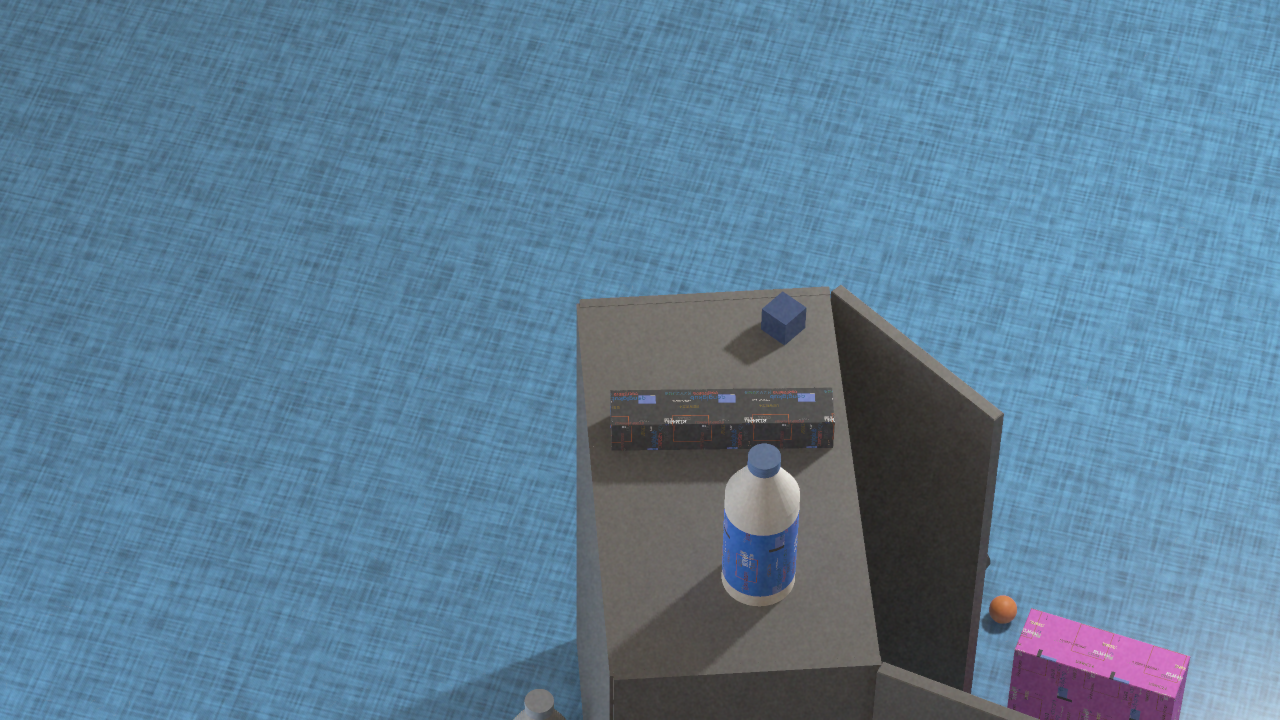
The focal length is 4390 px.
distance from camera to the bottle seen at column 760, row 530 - 401 cm.
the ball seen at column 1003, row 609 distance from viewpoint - 476 cm.
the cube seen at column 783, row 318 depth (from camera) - 428 cm.
